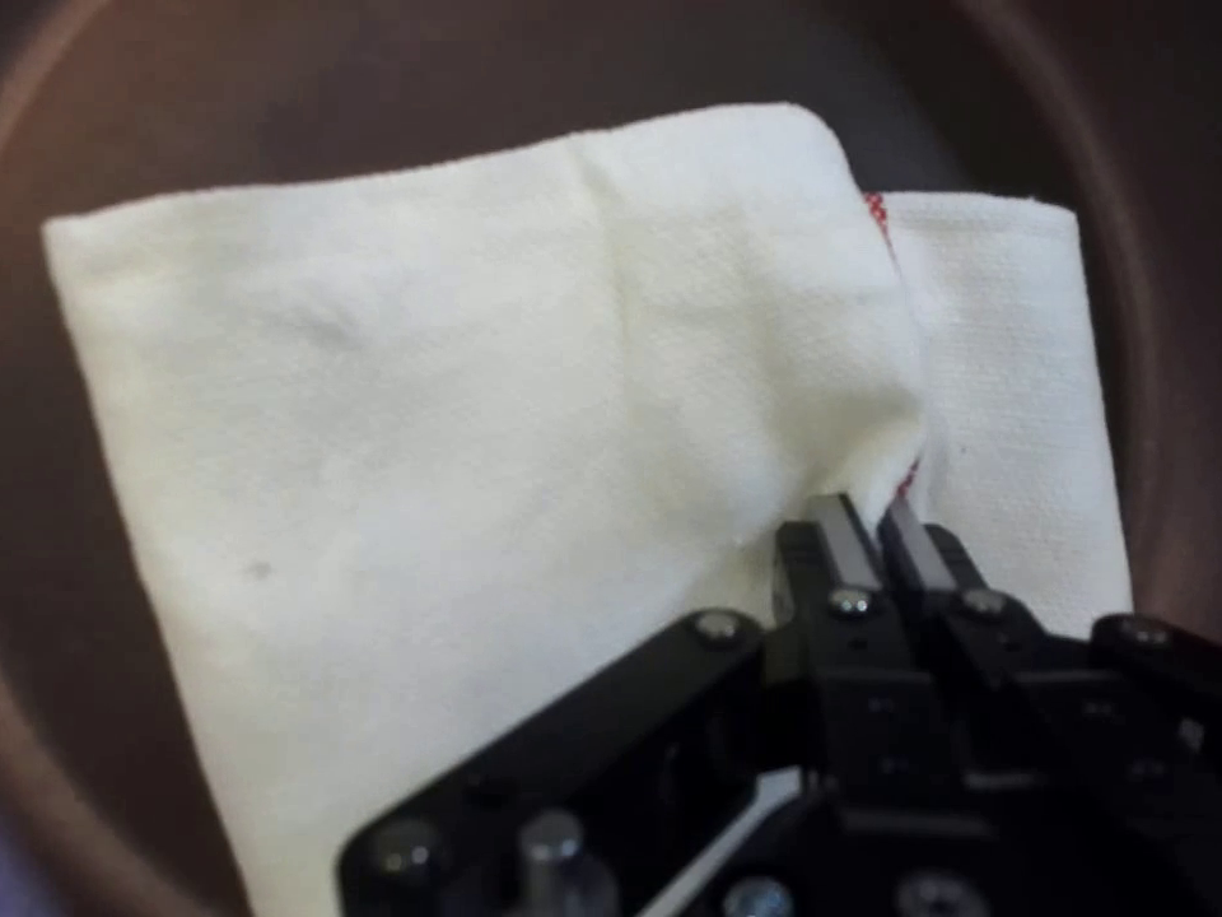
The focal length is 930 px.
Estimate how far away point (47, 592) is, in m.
0.17
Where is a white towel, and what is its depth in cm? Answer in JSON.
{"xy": [484, 383], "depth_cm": 16.7}
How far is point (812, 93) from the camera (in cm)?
19.2
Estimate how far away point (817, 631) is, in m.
0.12
